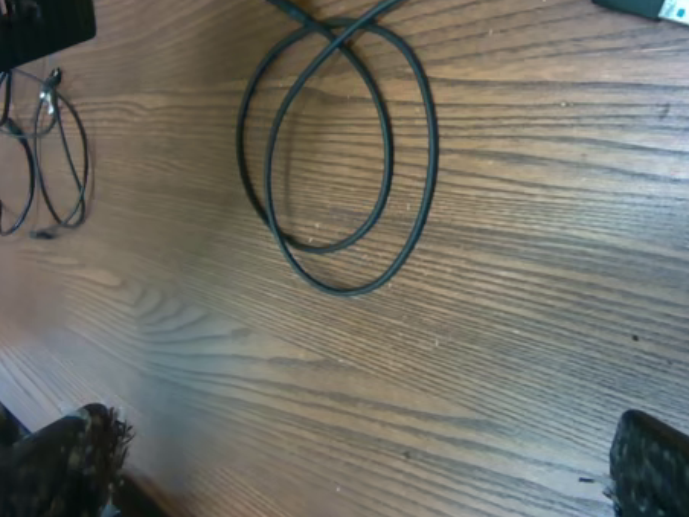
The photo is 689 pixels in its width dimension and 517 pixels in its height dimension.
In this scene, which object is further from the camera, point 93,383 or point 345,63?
point 93,383

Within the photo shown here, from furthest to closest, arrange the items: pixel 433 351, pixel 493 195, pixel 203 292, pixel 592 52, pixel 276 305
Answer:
pixel 203 292 > pixel 276 305 > pixel 433 351 > pixel 493 195 > pixel 592 52

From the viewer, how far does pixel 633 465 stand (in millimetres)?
85

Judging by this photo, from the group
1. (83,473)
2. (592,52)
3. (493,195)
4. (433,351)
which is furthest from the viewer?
(433,351)

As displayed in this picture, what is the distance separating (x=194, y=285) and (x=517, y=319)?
0.836 feet

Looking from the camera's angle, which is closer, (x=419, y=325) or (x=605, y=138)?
(x=605, y=138)

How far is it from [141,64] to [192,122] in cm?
8.7

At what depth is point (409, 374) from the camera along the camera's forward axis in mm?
260

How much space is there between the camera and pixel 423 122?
238 millimetres

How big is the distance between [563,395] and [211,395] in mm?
270

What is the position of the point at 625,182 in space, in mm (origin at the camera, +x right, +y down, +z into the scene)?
(108, -29, 182)

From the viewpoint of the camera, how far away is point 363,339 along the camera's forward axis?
0.913ft

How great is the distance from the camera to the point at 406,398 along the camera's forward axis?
10.36 inches

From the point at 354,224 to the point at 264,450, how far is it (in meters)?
0.182

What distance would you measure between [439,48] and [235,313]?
0.223 meters

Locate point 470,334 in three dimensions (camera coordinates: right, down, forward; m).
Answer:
(0.060, 0.036, 0.234)

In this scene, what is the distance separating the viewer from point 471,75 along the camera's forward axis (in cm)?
21.8

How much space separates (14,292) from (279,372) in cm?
51.4

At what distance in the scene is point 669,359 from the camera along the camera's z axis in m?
0.179

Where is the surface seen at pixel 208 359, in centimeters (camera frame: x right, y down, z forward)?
(-10.3, 7.6, 38.3)

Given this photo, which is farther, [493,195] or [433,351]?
[433,351]

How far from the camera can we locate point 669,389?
18.0cm

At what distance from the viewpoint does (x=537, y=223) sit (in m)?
0.206
